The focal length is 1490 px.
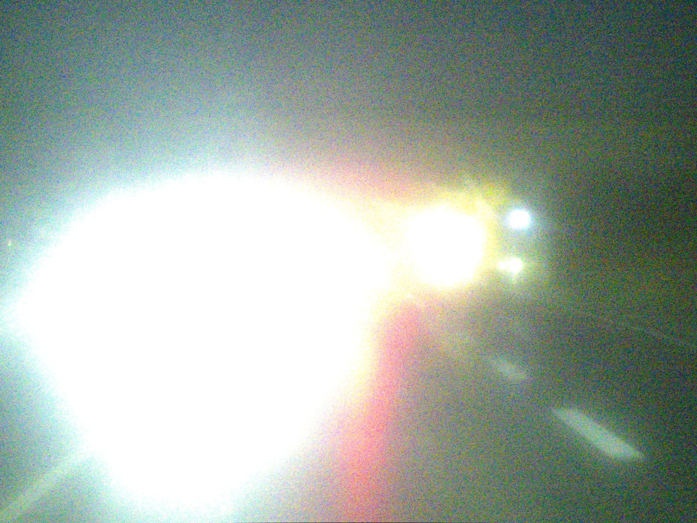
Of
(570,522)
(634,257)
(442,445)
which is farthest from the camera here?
(634,257)

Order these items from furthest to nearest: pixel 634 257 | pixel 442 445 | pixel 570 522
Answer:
pixel 634 257 → pixel 442 445 → pixel 570 522

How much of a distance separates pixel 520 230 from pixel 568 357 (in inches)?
202

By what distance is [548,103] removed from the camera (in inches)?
2234

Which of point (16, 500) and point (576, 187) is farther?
point (576, 187)

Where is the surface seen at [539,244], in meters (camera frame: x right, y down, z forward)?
(7.30, -0.66, 57.14)

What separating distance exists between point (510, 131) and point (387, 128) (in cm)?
585

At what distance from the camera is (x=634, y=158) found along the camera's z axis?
186 feet

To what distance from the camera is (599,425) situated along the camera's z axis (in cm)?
1208

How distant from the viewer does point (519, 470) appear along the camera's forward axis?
9823mm

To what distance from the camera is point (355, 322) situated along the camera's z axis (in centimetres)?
2682

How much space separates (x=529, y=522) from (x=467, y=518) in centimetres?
40

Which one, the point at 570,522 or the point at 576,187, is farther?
the point at 576,187

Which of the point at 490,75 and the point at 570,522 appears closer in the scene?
the point at 570,522

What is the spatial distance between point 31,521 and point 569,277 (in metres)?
49.8

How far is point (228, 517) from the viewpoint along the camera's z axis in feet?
26.9

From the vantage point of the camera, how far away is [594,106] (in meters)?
56.5

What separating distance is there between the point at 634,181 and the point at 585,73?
14.7ft

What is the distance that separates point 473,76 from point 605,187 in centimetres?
656

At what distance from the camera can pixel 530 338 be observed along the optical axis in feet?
187

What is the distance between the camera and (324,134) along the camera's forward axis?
206ft

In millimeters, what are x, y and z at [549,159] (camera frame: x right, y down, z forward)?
(7658, -3859, 56940)

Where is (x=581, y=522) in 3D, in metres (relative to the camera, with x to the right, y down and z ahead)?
(1.27, 1.41, 8.12)
